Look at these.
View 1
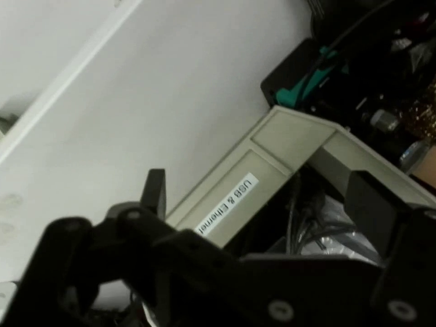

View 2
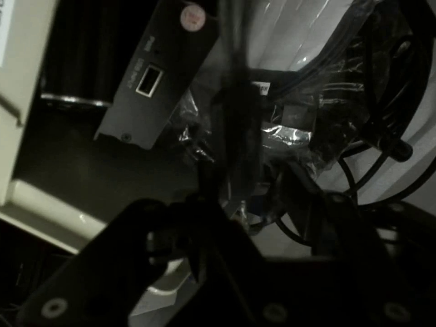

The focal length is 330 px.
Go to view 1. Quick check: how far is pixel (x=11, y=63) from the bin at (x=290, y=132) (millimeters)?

About 452 millimeters

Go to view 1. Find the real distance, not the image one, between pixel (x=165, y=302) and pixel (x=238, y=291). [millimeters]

About 36 millimeters

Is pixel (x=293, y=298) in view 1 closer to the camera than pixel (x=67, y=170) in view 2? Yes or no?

Yes

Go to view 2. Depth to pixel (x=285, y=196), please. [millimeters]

About 171 millimeters

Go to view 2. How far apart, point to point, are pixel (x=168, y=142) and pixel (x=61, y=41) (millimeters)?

About 93 millimeters

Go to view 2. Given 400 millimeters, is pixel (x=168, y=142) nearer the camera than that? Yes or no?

Yes

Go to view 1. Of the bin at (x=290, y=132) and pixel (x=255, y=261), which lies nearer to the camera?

Pixel (x=255, y=261)

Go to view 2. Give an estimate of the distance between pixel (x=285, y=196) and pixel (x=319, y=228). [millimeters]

About 42 millimeters

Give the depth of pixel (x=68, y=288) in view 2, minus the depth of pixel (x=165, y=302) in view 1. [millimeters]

-20 millimeters

